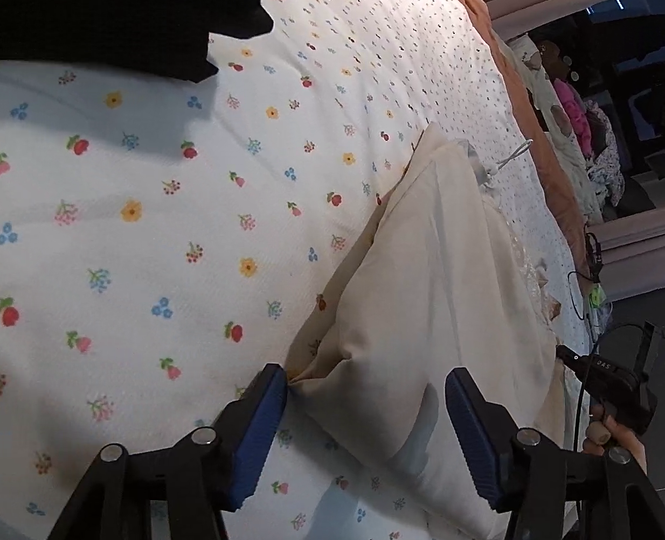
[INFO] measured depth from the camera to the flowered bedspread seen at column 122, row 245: 8.1 centimetres
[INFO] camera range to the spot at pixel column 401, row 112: 23.4 centimetres
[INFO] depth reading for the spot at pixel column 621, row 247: 133.6 centimetres
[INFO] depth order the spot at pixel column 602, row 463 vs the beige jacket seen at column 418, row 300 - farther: The beige jacket seen at column 418, row 300
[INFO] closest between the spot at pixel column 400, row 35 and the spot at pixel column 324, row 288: The spot at pixel column 324, row 288
